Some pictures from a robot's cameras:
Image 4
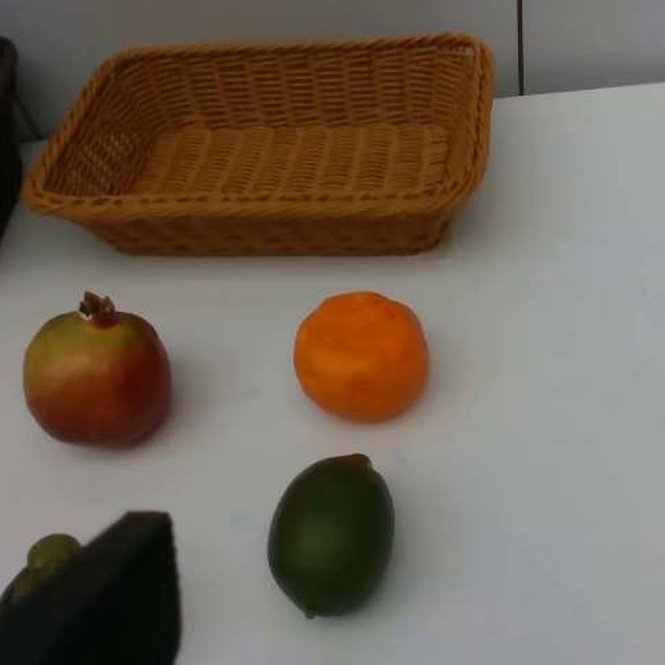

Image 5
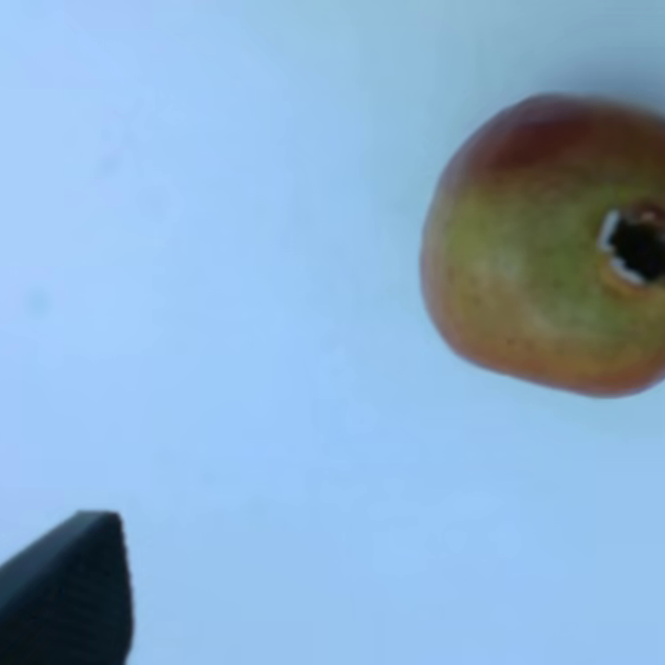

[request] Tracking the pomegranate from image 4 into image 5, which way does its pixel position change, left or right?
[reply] right
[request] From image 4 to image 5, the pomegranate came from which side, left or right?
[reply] left
